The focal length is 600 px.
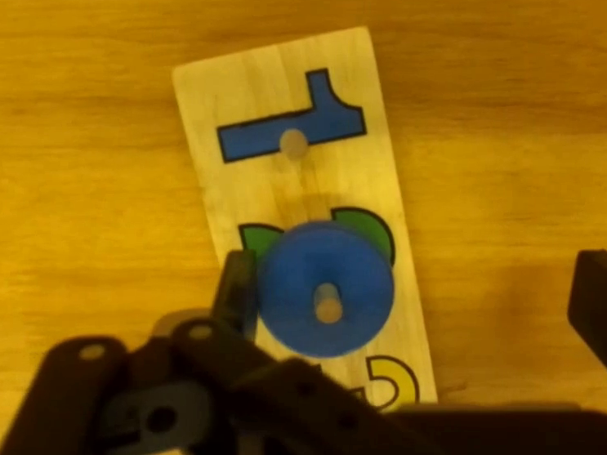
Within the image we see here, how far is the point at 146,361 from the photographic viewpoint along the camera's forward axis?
0.114 metres

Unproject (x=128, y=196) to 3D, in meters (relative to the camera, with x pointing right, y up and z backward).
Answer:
(-0.051, 0.009, -0.176)

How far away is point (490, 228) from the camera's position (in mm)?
182

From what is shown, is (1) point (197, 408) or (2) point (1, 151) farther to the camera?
(2) point (1, 151)

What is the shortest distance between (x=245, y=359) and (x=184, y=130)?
0.085m

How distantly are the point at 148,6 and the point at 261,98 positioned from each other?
4.0cm

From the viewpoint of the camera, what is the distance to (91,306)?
7.19 inches

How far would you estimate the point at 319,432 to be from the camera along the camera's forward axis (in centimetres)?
8.2

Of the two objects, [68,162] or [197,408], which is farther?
[68,162]

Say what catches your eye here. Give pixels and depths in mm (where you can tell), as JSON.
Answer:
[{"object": "peg", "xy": [328, 307], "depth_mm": 152}, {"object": "stand", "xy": [252, 192], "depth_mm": 174}, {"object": "blue ring", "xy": [319, 256]}]

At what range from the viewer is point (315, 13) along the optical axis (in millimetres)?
166

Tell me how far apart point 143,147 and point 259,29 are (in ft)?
0.155

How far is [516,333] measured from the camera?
19.0 centimetres

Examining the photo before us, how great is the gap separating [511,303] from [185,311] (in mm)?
101

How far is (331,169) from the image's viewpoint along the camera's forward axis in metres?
0.173

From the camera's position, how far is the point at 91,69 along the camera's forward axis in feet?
0.549

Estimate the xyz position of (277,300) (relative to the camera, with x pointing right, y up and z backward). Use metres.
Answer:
(-0.007, -0.019, -0.157)

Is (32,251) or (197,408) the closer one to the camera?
(197,408)
